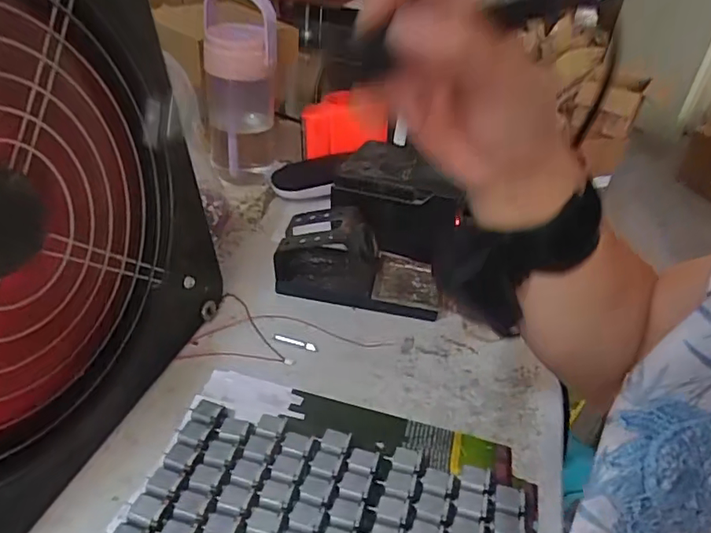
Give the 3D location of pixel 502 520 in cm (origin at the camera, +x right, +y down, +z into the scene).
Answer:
(9.5, 16.4, 34.6)

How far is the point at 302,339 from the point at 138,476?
0.17 metres

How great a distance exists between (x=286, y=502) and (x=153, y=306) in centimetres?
18.4

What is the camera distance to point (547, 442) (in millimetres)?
422

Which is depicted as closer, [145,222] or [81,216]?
[81,216]

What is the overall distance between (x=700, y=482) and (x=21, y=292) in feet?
1.10

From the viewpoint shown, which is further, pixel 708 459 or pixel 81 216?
pixel 81 216

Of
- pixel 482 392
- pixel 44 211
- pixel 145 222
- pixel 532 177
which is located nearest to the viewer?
pixel 532 177

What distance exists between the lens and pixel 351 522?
1.108ft

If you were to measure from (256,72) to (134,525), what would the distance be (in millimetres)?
472

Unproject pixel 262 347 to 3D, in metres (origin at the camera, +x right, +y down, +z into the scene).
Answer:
(-0.081, 0.070, 0.470)

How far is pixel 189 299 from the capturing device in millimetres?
462

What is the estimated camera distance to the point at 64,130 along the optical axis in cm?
31.4

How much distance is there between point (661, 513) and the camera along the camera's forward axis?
0.21 m

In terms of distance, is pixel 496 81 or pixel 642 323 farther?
pixel 642 323

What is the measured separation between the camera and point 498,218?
0.949ft

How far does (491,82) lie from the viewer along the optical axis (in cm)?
24.6

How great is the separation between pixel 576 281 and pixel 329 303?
0.26m

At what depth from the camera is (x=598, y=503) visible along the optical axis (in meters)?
0.23

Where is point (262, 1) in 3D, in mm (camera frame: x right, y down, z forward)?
(-96, -272, 552)

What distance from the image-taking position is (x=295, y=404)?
0.42 metres

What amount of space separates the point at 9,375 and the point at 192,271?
0.18 m

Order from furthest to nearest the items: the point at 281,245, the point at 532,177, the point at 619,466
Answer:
the point at 281,245 → the point at 532,177 → the point at 619,466
